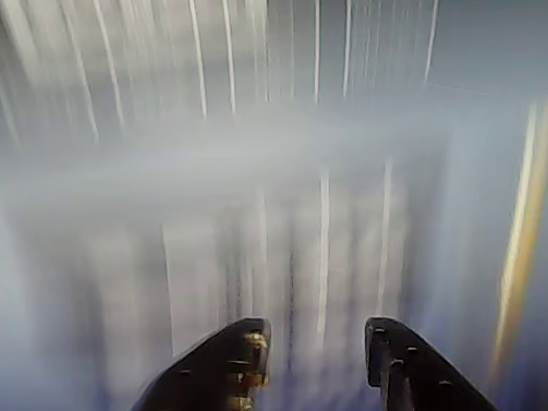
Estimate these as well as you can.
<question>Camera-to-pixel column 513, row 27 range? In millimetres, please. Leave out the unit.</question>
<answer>277</answer>
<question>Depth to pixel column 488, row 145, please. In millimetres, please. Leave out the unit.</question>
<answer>300</answer>
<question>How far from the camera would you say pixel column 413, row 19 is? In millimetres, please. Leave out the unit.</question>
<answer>265</answer>
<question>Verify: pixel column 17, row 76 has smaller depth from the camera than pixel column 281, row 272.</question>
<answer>Yes.</answer>
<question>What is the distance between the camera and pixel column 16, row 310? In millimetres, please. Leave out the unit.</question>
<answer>279</answer>
